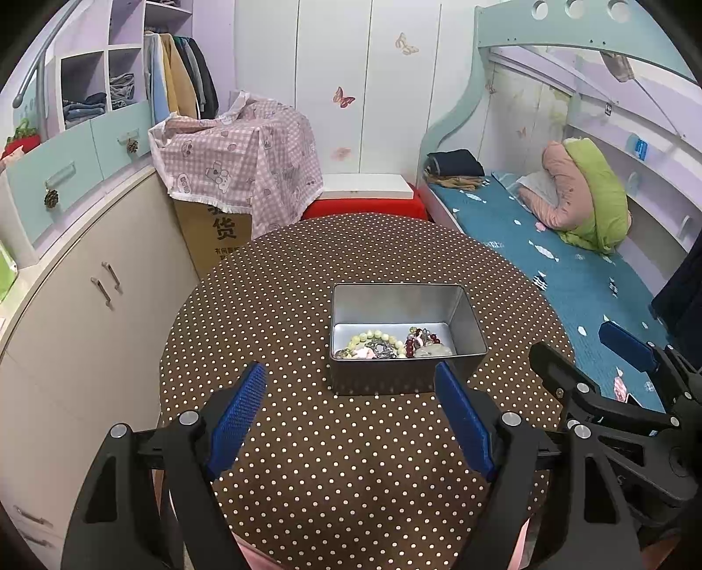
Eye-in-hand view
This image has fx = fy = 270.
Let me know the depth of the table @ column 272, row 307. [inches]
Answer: The camera is 13.8 in from the table @ column 272, row 307.
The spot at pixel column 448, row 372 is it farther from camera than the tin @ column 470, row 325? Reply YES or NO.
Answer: NO
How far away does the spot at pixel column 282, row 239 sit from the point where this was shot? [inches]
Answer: Its depth is about 18.5 in.
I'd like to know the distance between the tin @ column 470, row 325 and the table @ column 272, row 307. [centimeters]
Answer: It's about 24.6 cm.
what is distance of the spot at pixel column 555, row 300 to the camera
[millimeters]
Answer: Approximately 786 mm.
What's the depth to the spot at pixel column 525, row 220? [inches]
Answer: 47.6 in.
